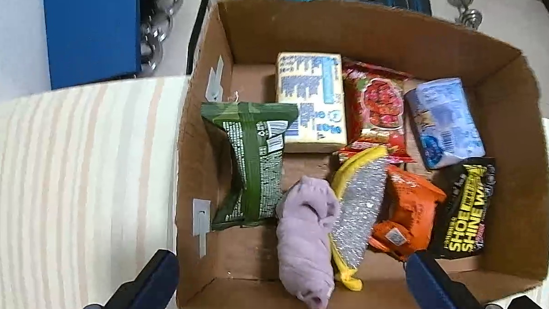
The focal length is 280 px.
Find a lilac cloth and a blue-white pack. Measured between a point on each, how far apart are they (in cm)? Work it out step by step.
Lilac cloth: at (308, 211), depth ≈ 23.9 cm
Blue-white pack: at (448, 134), depth ≈ 28.1 cm
Difference in the image plane ≈ 18.0 cm
Depth difference = 28.1 - 23.9 = 4.2 cm
Total distance = √(difference in the image plane² + depth difference²) = √(18.0² + 4.2²) = 18.5 cm
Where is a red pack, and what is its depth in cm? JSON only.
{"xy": [374, 91], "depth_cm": 29.0}
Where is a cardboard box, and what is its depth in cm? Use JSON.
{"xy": [234, 282], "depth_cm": 26.2}
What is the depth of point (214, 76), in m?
0.243
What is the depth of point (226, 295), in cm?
22.0
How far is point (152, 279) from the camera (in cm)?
8.7
